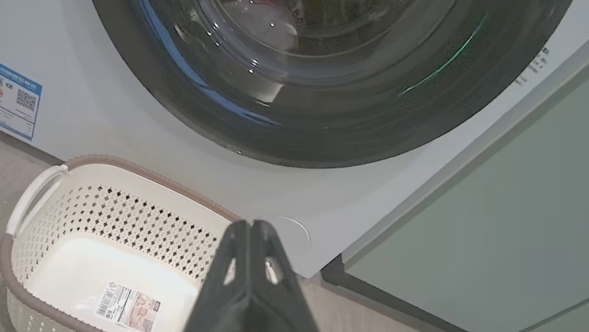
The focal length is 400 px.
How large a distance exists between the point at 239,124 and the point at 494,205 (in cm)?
39.6

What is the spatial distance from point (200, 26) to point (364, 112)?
220 mm

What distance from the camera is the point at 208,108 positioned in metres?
0.488

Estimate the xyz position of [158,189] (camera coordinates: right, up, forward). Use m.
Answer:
(-0.191, -0.032, 0.541)

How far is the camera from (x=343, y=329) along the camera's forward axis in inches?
29.24

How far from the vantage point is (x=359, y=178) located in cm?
58.2

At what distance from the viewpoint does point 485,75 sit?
450 millimetres

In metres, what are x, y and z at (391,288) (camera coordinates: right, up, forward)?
(0.182, -0.231, 0.754)

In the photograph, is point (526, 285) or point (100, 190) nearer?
point (100, 190)

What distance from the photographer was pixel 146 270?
582 mm

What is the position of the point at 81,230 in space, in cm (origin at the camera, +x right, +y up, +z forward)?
(-30.9, -9.3, 54.7)

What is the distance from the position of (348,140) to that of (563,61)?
25.0 centimetres

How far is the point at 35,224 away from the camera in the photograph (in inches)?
17.08

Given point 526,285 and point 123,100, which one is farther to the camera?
point 526,285

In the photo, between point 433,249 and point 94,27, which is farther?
point 433,249

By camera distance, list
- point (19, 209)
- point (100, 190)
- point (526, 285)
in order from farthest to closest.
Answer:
point (526, 285)
point (100, 190)
point (19, 209)

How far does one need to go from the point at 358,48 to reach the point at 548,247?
1.527 ft

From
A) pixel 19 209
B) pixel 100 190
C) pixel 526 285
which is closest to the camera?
pixel 19 209

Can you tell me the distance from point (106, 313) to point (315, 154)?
0.352 m

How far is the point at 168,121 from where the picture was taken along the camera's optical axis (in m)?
0.542

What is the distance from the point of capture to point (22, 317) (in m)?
0.380

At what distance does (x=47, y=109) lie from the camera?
547 mm

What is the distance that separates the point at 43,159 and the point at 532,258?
2.713 feet
